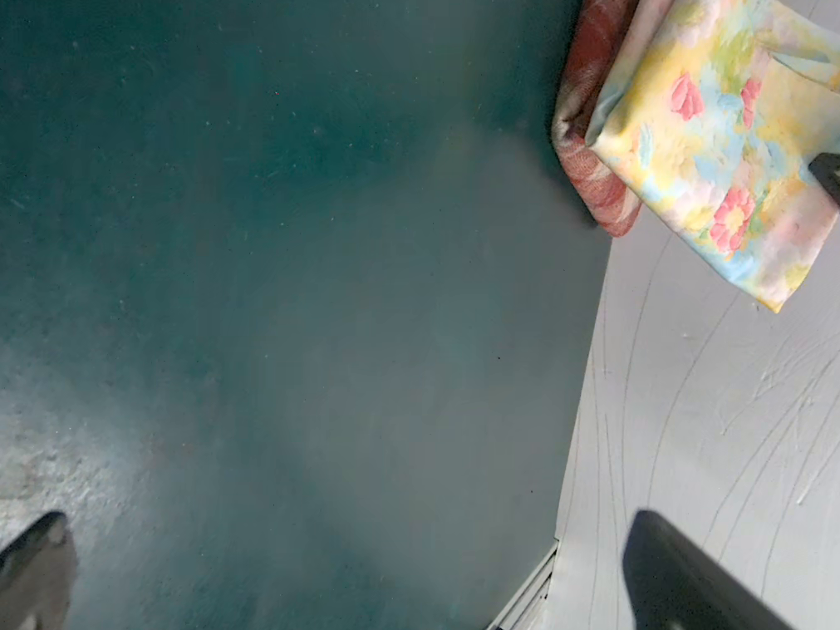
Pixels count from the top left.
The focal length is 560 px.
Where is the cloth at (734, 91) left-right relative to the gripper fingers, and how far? right 28.2 cm
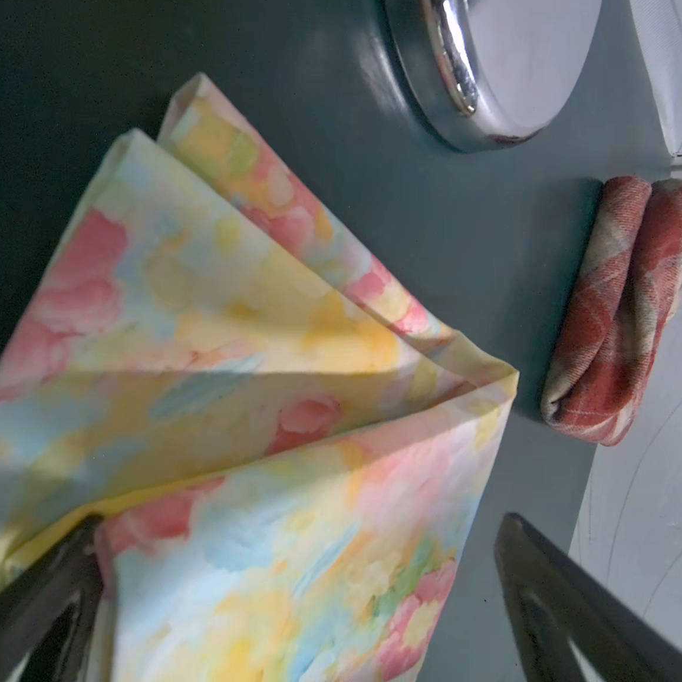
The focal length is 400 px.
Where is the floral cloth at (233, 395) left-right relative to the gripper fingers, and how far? left 1.8 cm
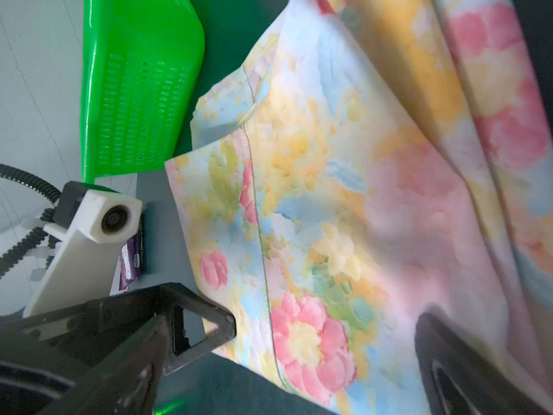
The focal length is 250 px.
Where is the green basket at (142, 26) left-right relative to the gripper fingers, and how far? left 12.6 cm
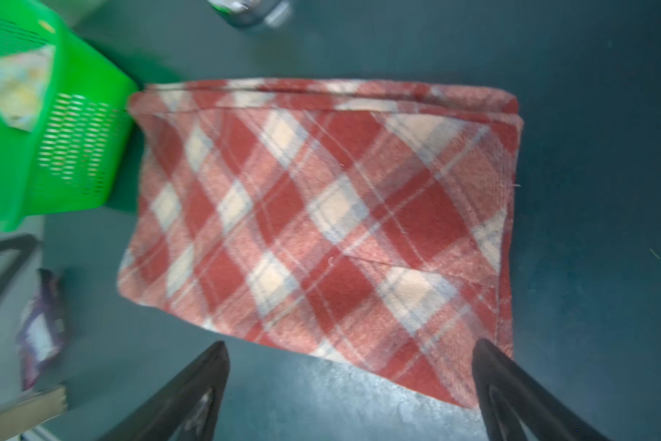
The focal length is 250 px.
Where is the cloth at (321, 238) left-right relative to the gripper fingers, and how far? left 1.9 cm
